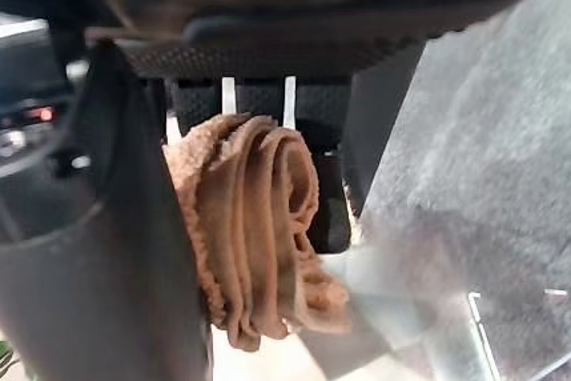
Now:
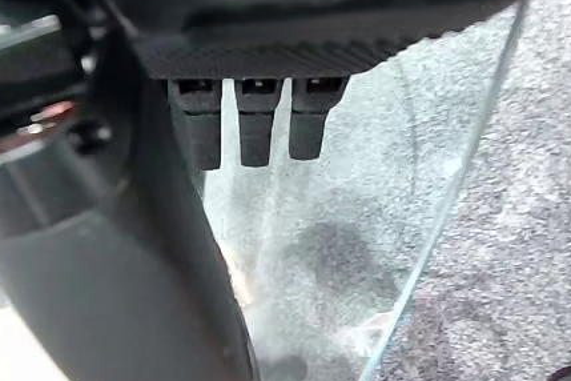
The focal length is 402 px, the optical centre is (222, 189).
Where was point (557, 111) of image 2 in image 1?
out of view
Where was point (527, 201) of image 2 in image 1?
out of view
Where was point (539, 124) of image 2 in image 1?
out of view
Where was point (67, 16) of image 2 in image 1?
on the gripper
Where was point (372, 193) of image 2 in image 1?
out of view
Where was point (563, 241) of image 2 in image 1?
out of view
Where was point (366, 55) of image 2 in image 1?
on the gripper
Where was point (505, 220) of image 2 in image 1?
out of view
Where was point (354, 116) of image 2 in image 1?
out of view
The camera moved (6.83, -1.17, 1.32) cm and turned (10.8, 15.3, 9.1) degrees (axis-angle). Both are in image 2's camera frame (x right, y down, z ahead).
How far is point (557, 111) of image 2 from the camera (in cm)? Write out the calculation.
Match in image 1: out of view, so can't triangulate
Estimated depth ≈ 43.9 cm
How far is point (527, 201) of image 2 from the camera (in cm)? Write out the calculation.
Match in image 1: out of view, so can't triangulate
Estimated depth ≈ 46.0 cm
